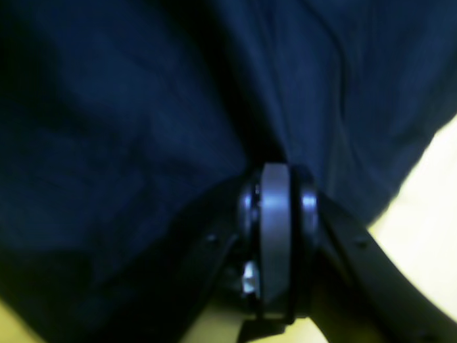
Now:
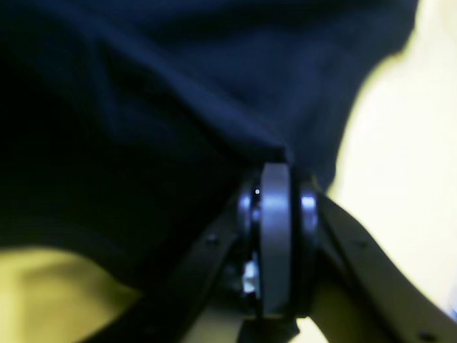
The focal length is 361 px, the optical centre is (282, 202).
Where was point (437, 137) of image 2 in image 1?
out of view
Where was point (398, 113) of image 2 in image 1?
out of view
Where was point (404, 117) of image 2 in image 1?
out of view
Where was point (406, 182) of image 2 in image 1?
out of view
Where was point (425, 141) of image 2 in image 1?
out of view
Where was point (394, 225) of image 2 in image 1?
out of view
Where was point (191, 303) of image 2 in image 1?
on the gripper
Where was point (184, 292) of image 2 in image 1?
on the gripper
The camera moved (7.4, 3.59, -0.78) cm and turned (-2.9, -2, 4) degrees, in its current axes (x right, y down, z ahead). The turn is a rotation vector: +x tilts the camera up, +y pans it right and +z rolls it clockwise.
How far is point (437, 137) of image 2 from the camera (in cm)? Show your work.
In image 1: out of view, so can't triangulate
Depth ≈ 33.8 cm
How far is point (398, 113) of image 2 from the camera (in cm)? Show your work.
In image 1: out of view, so can't triangulate
Depth ≈ 30.4 cm
